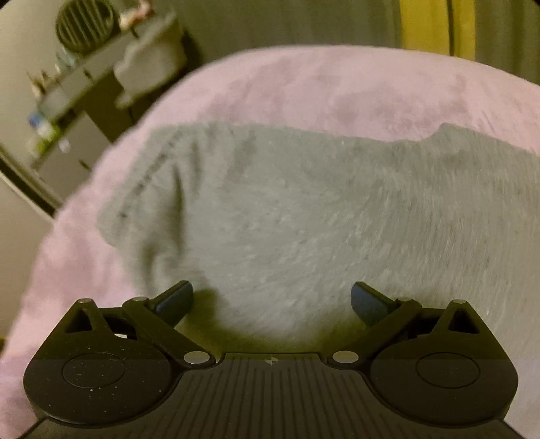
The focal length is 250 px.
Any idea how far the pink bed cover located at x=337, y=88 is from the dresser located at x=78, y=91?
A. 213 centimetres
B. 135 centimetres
B
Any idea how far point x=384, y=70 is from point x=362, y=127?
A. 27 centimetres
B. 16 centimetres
B
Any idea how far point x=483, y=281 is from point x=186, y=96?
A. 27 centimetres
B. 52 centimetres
B
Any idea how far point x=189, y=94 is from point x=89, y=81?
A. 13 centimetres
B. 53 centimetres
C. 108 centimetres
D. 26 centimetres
C
